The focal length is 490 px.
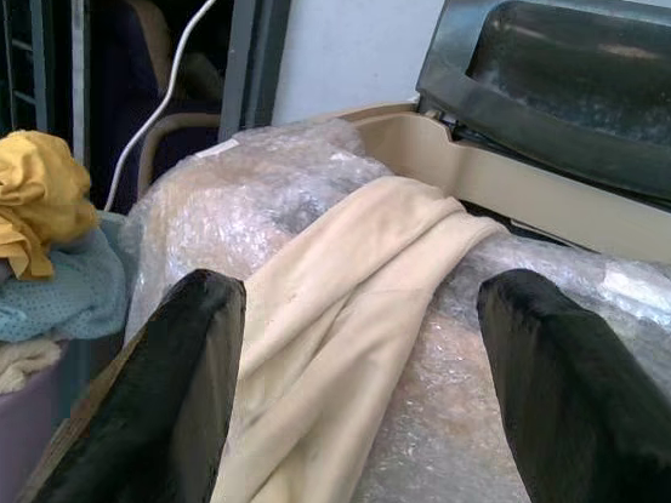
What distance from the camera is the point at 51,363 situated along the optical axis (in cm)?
47.4

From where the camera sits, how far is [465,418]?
22.5cm

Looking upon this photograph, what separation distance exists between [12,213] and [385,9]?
63.4cm

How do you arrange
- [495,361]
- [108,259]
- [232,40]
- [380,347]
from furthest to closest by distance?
[232,40], [108,259], [380,347], [495,361]

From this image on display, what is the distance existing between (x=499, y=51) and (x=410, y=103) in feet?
0.404

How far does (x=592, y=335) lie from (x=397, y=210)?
0.610ft

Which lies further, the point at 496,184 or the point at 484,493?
the point at 496,184

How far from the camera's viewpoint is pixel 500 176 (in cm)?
59.8

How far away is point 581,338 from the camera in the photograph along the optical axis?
0.071m

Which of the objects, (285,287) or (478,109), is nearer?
(285,287)

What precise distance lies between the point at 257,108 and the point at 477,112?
467 mm

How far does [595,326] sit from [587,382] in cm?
1.3

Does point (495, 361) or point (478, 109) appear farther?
point (478, 109)

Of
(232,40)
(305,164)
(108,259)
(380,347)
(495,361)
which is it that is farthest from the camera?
(232,40)

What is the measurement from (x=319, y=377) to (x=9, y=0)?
59.33 inches

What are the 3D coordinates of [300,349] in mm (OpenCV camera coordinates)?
(-17, 49, 241)

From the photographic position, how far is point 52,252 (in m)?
0.518

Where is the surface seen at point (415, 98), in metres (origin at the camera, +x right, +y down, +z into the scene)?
(0.105, -0.201, 0.647)

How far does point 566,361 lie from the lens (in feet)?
0.224

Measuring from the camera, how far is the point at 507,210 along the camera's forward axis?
61.0 cm

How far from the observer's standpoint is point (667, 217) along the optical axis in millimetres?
519

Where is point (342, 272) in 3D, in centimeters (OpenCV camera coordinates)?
(0.4, 1.0, 24.1)

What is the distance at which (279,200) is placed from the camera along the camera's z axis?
0.967 ft
